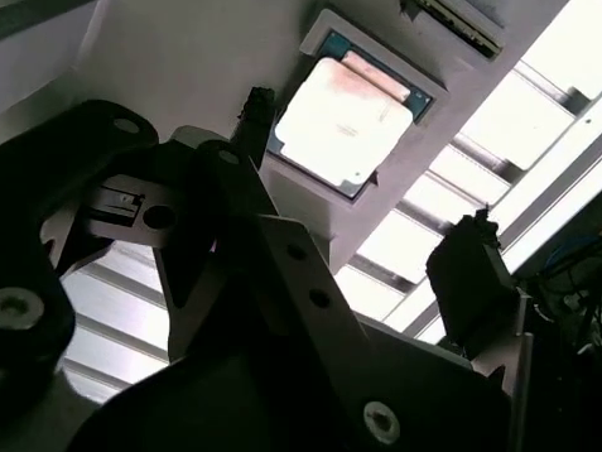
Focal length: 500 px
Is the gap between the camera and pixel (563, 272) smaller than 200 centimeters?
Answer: Yes
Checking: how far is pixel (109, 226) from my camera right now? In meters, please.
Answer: 0.098
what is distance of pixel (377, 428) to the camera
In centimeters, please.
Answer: 6.4
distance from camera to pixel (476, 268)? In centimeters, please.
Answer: 13.1
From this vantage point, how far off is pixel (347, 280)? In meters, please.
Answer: 0.264
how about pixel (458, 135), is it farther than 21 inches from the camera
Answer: No
